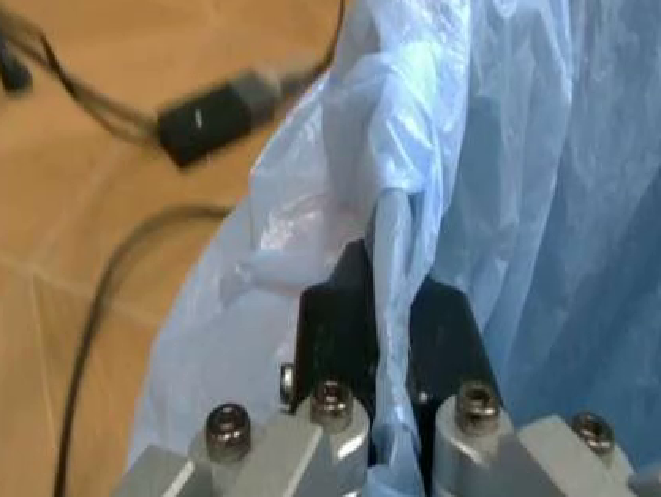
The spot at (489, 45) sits 143 millimeters from the camera.
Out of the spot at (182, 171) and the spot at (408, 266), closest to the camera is the spot at (408, 266).
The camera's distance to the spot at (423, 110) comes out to 118 millimeters.
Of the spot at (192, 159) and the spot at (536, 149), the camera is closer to the spot at (536, 149).
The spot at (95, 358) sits 424 millimeters from the camera.
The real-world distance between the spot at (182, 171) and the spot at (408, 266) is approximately 491 millimeters.
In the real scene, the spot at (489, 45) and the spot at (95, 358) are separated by 386 millimeters, point to point.
